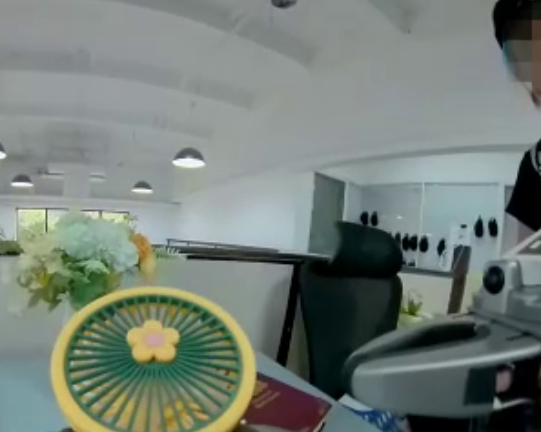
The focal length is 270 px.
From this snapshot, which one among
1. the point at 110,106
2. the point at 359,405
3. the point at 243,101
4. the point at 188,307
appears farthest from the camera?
the point at 243,101

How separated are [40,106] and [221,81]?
2.85 m

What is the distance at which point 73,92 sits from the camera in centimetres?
347.2

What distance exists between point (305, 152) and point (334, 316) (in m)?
3.73

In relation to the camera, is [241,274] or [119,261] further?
[241,274]

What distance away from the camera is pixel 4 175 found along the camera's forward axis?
12.626ft

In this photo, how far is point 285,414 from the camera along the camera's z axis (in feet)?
1.20

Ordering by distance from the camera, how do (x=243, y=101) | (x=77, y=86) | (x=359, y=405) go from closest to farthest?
1. (x=359, y=405)
2. (x=77, y=86)
3. (x=243, y=101)

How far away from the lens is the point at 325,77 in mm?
4083

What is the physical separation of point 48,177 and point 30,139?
97.0cm

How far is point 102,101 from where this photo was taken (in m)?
3.86

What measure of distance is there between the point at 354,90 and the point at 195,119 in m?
2.56

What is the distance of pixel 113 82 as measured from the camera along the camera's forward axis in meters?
3.62

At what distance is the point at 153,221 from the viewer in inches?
213.76

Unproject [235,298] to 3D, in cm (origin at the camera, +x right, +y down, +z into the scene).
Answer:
(-9.4, 24.0, 80.5)

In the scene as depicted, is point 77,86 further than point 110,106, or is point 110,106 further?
point 110,106

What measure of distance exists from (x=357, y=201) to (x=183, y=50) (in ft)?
13.20

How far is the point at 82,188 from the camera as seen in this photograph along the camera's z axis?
468.7cm

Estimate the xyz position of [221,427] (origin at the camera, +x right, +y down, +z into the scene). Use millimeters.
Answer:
(-12, 77, 82)

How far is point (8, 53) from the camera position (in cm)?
243.4

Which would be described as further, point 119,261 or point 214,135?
point 214,135

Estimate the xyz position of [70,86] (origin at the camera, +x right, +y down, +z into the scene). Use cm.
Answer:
(-267.8, -213.6, 335.7)

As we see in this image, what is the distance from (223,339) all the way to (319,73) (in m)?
4.59
